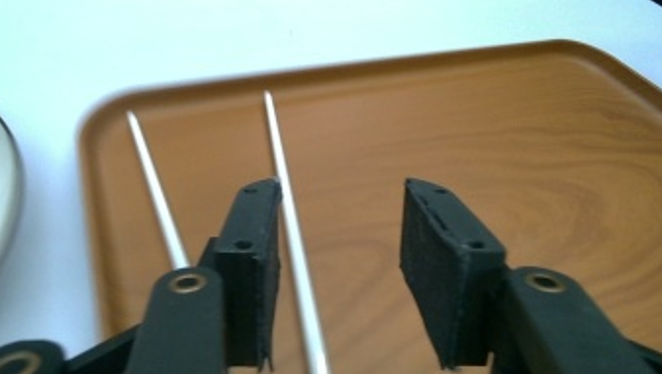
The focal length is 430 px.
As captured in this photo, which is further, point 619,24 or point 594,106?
point 619,24

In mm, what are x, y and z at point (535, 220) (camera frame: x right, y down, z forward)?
(103, 17, 224)

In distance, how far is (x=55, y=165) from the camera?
18.9 centimetres

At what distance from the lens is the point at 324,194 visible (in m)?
0.206

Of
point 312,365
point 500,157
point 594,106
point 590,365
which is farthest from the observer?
point 594,106

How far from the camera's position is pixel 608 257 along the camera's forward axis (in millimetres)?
217

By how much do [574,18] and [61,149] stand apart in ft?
1.448

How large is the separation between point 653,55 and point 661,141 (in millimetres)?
140

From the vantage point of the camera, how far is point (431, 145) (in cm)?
24.7

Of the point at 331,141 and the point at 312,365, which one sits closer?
the point at 312,365

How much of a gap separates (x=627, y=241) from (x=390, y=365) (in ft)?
0.494

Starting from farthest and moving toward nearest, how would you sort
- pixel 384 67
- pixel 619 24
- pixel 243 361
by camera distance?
pixel 619 24 > pixel 384 67 > pixel 243 361

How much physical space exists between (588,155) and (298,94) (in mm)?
180

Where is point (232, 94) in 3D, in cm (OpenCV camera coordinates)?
(-5.6, -5.2, 23.8)

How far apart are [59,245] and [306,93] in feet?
0.510

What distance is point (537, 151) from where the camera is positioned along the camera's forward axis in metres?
0.263

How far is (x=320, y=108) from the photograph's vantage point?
250mm

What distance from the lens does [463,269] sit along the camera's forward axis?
74 millimetres

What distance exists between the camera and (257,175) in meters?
0.207

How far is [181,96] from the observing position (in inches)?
8.87

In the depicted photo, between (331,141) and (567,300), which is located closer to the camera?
(567,300)

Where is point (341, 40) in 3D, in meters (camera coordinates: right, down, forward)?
(0.007, -0.106, 0.310)

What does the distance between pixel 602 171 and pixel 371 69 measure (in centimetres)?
15.0
